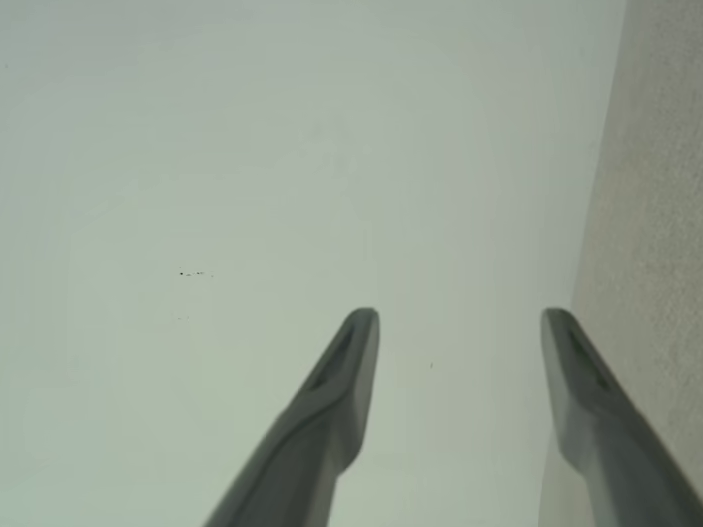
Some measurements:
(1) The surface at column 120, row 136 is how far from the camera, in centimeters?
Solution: The camera is 68.0 centimeters from the surface at column 120, row 136.
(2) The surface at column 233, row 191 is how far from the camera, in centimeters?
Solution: The camera is 69.1 centimeters from the surface at column 233, row 191.
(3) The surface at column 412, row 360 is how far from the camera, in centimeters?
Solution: The camera is 80.3 centimeters from the surface at column 412, row 360.
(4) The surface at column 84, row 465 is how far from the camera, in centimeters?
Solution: The camera is 108.9 centimeters from the surface at column 84, row 465.
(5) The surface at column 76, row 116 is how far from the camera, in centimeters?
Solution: The camera is 67.6 centimeters from the surface at column 76, row 116.
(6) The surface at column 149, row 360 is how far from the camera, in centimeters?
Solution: The camera is 88.6 centimeters from the surface at column 149, row 360.
